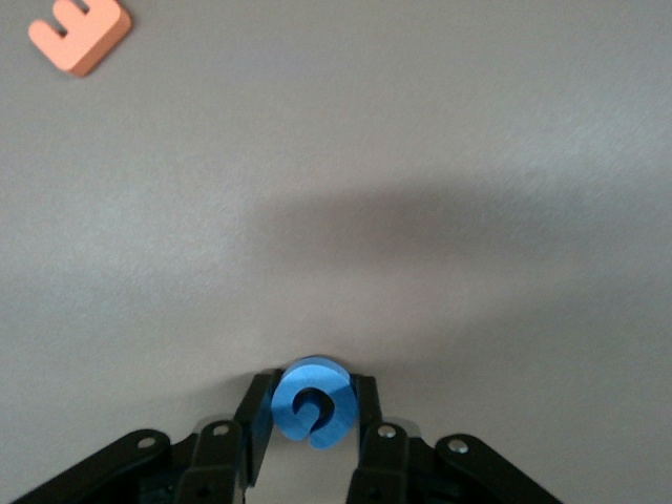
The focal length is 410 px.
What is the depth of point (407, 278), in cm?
15.9
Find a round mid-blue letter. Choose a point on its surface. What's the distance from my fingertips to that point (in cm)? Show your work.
Where the fingertips would meet: pixel (313, 410), depth: about 16.4 cm
Round mid-blue letter: pixel (312, 403), depth: about 15.0 cm
Ahead = object depth - fingertip depth = 15.0 - 16.4 = -1.4 cm
Right of the fingertips: about 0.0 cm
Down from the fingertips: about -0.8 cm
Distance = sqrt(ahead^2 + right^2 + down^2) = sqrt((-1.4)^2 + 0.0^2 + (-0.8)^2) = 1.6 cm
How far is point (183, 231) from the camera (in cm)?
15.7
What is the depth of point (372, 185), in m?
0.156
